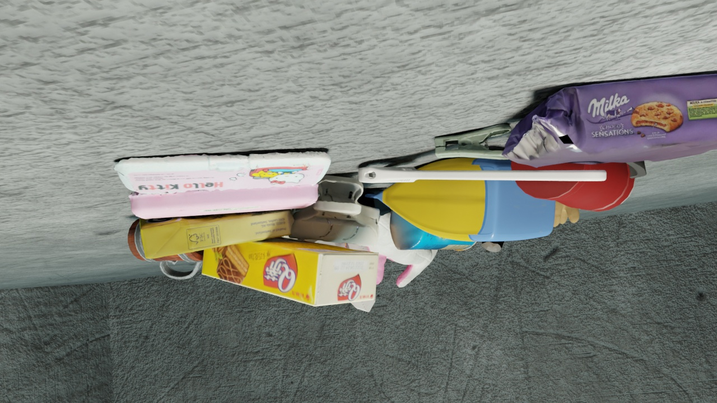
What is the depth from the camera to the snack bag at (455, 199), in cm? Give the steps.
Opposite edges: (382, 201), (554, 201)
Actual size across the line of sight ≈ 23.3 cm
Apparent size = 554 − 382 = 172 px
Focal length ≈ 510 px
Distance from the camera = focal length × actual size / apparent size = 510 × 23.3 / 172 = 69.1 cm
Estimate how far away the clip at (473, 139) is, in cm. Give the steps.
Opposite edges: (434, 150), (502, 150)
Actual size across the line of sight ≈ 6.7 cm
Apparent size = 502 − 434 = 68 px
Distance from the camera = focal length × actual size / apparent size = 510 × 6.7 / 68 = 50.2 cm
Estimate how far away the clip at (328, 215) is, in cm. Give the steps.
Opposite edges: (293, 214), (377, 225)
Actual size across the line of sight ≈ 11.3 cm
Apparent size = √((377 − 293)² + (225 − 214)²) = 85 px
Distance from the camera = focal length × actual size / apparent size = 510 × 11.3 / 85 = 67.8 cm
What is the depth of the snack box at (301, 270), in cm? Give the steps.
Opposite edges: (203, 258), (376, 283)
Actual size across the line of sight ≈ 23.0 cm
Apparent size = √((376 − 203)² + (283 − 258)²) = 175 px
Distance from the camera = focal length × actual size / apparent size = 510 × 23.0 / 175 = 67.0 cm
